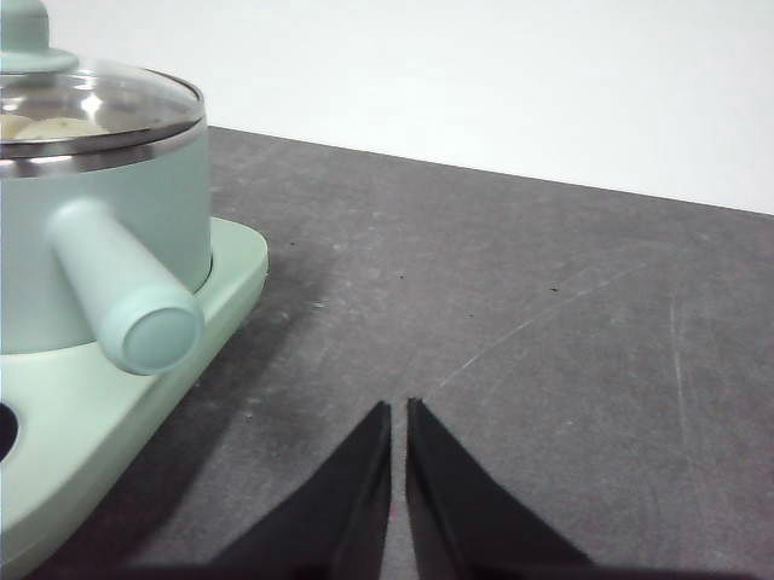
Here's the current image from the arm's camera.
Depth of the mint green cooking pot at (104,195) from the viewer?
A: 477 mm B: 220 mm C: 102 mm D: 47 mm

B: 220 mm

